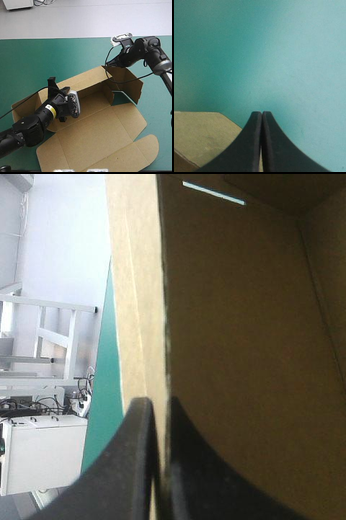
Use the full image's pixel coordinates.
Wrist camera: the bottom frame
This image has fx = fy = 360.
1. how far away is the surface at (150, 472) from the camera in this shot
3.6 inches
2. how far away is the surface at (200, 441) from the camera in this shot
3.5 inches
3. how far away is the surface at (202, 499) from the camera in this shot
2.6 inches
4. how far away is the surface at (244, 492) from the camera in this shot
2.7 inches
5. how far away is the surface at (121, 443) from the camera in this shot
3.4 inches
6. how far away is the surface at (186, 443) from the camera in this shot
3.5 inches
